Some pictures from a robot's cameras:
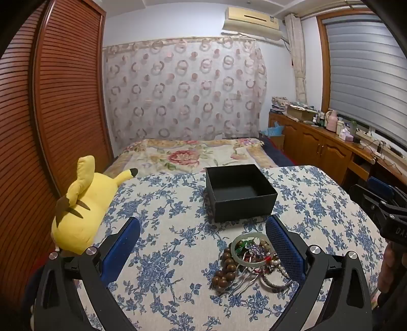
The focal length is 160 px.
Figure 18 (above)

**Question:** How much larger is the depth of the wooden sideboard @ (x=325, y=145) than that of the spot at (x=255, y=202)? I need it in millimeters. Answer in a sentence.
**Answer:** The depth offset of the wooden sideboard @ (x=325, y=145) relative to the spot at (x=255, y=202) is 912mm.

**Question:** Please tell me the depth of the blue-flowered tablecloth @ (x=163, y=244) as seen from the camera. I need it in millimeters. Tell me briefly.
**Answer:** Measured from the camera, the blue-flowered tablecloth @ (x=163, y=244) is 256mm away.

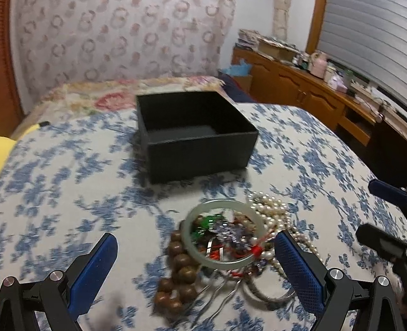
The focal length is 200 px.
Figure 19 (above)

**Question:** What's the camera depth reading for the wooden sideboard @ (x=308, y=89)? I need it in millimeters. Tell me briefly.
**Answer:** Measured from the camera, the wooden sideboard @ (x=308, y=89) is 1315mm away.

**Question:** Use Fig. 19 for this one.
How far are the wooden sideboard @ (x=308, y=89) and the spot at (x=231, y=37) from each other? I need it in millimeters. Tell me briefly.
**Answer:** Straight-line distance, the wooden sideboard @ (x=308, y=89) to the spot at (x=231, y=37): 1235mm.

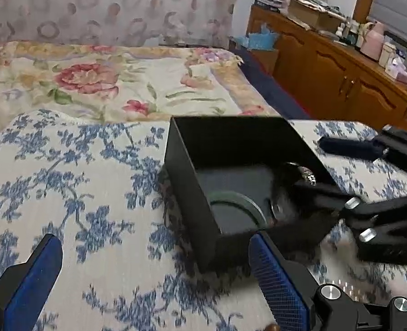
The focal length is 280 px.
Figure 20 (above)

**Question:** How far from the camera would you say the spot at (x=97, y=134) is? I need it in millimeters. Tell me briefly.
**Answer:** Measured from the camera, the spot at (x=97, y=134) is 296mm away.

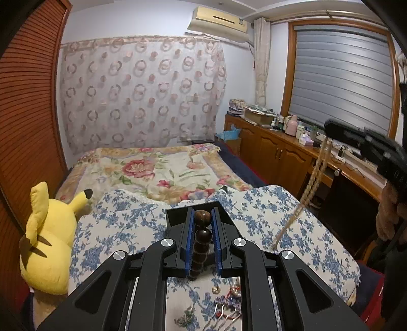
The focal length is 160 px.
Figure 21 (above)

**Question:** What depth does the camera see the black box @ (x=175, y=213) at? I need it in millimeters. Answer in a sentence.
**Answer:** The picture puts the black box @ (x=175, y=213) at a depth of 337mm.

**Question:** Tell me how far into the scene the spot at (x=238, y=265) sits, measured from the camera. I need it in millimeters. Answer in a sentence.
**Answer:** Looking through the camera, the spot at (x=238, y=265) is about 67mm away.

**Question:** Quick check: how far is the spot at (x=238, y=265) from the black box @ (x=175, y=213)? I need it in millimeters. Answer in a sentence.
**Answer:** The Euclidean distance from the spot at (x=238, y=265) to the black box @ (x=175, y=213) measures 285mm.

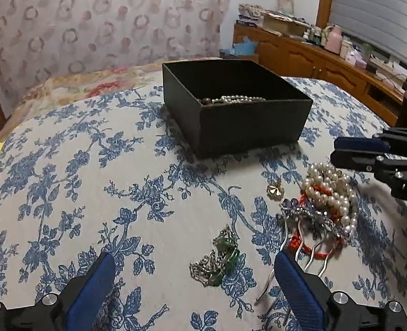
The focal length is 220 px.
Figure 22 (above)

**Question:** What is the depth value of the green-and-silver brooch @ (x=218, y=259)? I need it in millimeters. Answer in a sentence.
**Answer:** The range from the camera to the green-and-silver brooch @ (x=218, y=259) is 135mm.

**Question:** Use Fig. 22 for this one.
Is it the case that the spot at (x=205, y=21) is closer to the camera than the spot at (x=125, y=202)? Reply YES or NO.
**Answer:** NO.

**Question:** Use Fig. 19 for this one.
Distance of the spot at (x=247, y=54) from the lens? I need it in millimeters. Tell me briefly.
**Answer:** The scene depth at the spot at (x=247, y=54) is 1872mm.

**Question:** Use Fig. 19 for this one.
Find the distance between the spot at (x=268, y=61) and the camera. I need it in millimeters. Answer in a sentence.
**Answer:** Along the camera's viewing axis, the spot at (x=268, y=61) is 1633mm out.

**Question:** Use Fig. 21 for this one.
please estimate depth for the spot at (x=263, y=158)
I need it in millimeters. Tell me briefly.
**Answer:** The spot at (x=263, y=158) is at a depth of 1740mm.

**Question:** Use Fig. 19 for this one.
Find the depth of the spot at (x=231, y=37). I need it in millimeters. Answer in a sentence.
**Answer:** From where the picture was taken, the spot at (x=231, y=37) is about 1972mm away.

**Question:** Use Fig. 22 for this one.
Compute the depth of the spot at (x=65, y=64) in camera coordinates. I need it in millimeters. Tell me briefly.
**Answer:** The camera is separated from the spot at (x=65, y=64) by 1556mm.

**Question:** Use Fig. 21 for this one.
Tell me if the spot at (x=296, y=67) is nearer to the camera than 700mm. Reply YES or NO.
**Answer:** NO.

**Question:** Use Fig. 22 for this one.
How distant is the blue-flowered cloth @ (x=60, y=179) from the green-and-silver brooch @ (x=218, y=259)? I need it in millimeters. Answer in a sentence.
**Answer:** The blue-flowered cloth @ (x=60, y=179) lies at a distance from the green-and-silver brooch @ (x=218, y=259) of about 162mm.

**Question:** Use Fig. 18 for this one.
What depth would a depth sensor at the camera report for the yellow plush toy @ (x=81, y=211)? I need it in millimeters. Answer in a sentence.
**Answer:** Measured from the camera, the yellow plush toy @ (x=81, y=211) is 431mm away.

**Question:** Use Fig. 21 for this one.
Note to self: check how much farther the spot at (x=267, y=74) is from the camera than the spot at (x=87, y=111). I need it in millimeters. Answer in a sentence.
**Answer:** The distance from the camera to the spot at (x=267, y=74) minus the distance to the spot at (x=87, y=111) comes out to 338mm.

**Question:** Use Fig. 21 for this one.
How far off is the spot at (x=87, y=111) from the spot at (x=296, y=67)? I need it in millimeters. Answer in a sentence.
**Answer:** The actual distance between the spot at (x=296, y=67) and the spot at (x=87, y=111) is close to 2800mm.

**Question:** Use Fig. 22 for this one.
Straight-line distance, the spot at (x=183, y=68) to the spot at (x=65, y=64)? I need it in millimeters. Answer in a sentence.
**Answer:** A straight line from the spot at (x=183, y=68) to the spot at (x=65, y=64) would be 1954mm long.

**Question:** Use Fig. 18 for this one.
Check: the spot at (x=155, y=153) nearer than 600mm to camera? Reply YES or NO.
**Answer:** NO.

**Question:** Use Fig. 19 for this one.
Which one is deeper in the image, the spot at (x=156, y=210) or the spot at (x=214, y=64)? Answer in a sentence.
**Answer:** When the spot at (x=214, y=64) and the spot at (x=156, y=210) are compared by camera distance, the farther is the spot at (x=214, y=64).

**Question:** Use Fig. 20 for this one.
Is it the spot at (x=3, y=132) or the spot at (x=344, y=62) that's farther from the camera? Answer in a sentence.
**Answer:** Comparing the spot at (x=344, y=62) and the spot at (x=3, y=132), the more distant object is the spot at (x=344, y=62).

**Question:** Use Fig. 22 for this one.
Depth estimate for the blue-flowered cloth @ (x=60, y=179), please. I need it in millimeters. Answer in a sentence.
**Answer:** The blue-flowered cloth @ (x=60, y=179) has a depth from the camera of 178mm.

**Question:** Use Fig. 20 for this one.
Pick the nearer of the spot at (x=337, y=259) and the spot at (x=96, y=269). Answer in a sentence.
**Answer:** Between the spot at (x=337, y=259) and the spot at (x=96, y=269), the one closer to the camera is the spot at (x=96, y=269).

